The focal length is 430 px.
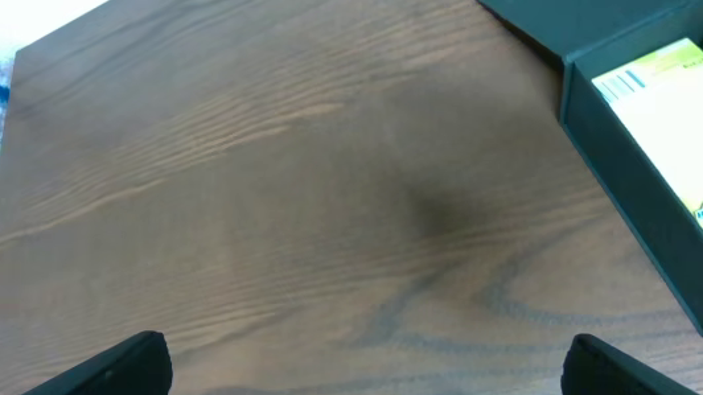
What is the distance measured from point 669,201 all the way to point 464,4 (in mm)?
274

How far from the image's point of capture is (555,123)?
34.4 centimetres

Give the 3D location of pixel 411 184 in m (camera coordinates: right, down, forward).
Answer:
(0.052, -0.011, 0.373)

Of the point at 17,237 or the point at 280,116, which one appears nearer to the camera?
the point at 280,116

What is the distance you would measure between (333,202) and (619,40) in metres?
0.250

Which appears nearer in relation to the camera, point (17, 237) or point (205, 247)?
point (205, 247)

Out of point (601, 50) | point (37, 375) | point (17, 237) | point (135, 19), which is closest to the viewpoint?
point (601, 50)

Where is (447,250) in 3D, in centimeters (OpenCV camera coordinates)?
(7.7, 4.3, 34.2)

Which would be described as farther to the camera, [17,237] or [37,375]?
[17,237]

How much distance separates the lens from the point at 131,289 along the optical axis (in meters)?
0.449

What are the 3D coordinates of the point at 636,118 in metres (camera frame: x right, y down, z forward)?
(0.192, -0.053, 0.282)

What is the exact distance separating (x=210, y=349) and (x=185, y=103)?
0.284 m

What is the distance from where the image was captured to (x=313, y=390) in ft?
1.133

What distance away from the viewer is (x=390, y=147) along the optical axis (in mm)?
392

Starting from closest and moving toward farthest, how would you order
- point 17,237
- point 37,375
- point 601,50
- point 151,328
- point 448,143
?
1. point 601,50
2. point 448,143
3. point 151,328
4. point 37,375
5. point 17,237

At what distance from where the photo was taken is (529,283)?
1.026ft

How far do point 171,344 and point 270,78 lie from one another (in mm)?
290

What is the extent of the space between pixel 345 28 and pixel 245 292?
290 mm

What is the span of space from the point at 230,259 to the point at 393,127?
0.200 metres

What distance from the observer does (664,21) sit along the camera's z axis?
268mm

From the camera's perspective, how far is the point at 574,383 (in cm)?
8.9

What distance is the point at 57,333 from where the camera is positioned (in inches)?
18.46

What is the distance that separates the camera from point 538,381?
11.42 inches
